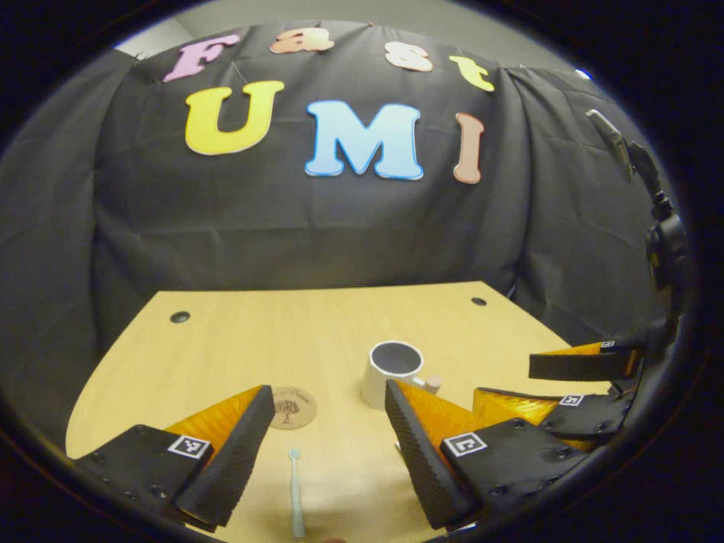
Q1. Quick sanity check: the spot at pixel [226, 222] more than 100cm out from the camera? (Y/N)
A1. N

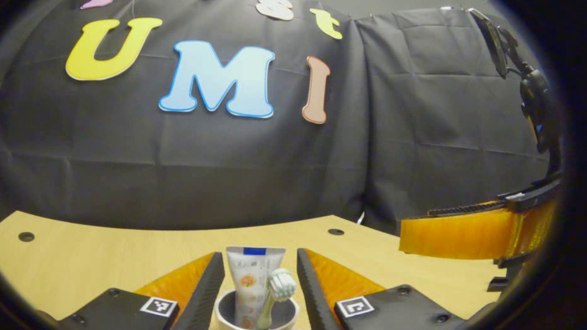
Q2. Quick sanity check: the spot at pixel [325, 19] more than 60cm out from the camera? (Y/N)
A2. Y

